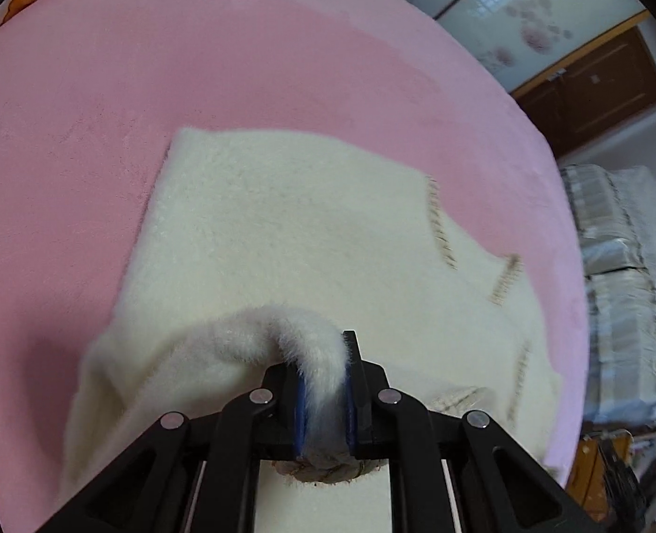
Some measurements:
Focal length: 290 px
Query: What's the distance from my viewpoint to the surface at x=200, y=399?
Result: 4.0 in
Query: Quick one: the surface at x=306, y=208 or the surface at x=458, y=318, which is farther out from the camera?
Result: the surface at x=458, y=318
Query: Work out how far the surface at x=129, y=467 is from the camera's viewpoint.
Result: 1.8 in
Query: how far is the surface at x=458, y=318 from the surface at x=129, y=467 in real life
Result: 10.1 in
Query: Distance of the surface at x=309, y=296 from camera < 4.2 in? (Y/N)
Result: N
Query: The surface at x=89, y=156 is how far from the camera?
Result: 5.1 in
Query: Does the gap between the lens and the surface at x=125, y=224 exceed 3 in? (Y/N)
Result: Y
